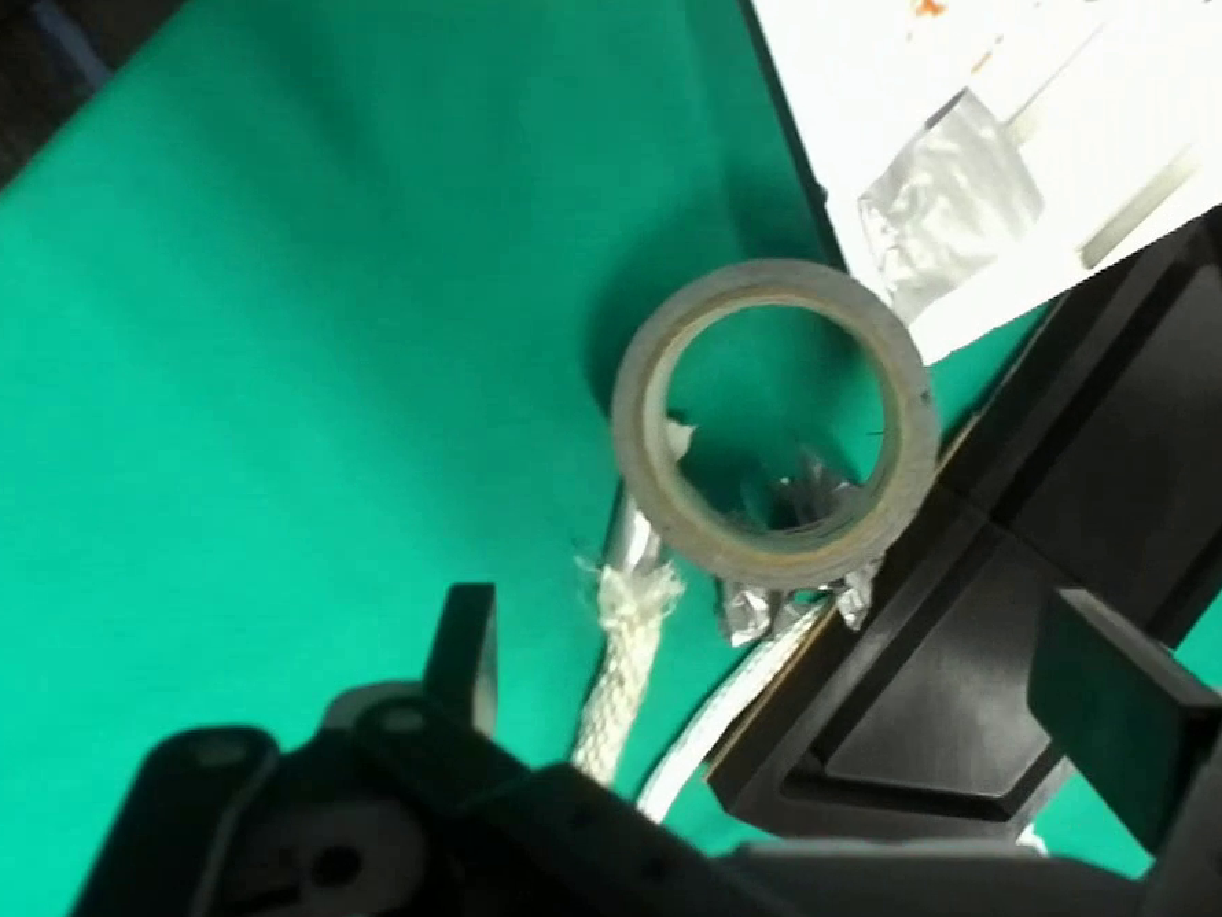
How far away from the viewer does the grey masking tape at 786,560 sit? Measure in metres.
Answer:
about 0.322 m
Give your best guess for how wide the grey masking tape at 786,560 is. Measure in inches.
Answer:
about 3.9 in
